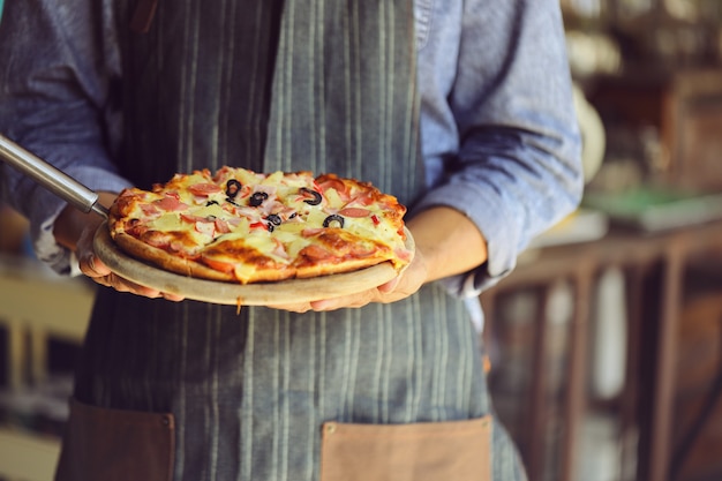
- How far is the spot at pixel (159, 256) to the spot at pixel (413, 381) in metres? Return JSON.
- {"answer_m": 0.34}
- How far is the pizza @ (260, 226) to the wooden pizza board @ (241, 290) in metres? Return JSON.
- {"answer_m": 0.13}
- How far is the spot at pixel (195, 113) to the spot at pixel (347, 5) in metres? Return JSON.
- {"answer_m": 0.18}
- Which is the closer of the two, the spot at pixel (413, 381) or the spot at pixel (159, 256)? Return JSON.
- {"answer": "spot at pixel (159, 256)"}
